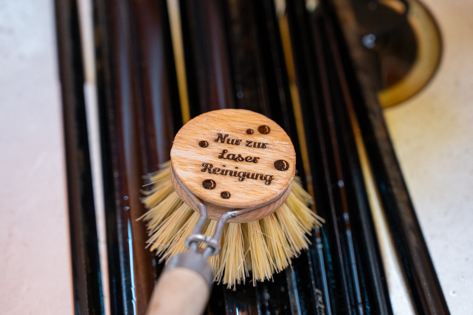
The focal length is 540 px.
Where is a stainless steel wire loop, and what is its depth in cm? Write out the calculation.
Pixel: (220, 224)
Edge pixels: (186, 238), (288, 187)
Size in pixels = sqrt((288 - 186)^2 + (238 - 187)^2) = 114 px
True size: about 4.2 cm
Distance = focal length * true size / size in pixels = 540 * 4.2 / 114 = 19.9 cm
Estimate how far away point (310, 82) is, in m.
0.303
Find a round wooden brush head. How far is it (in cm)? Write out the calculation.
Pixel: (234, 163)
Edge pixels: (172, 147), (293, 177)
Size in pixels = sqrt((293 - 172)^2 + (177 - 147)^2) = 125 px
True size: about 5.0 cm
Distance = focal length * true size / size in pixels = 540 * 5.0 / 125 = 21.6 cm
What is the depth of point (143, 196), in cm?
25.5
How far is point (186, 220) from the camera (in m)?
0.236
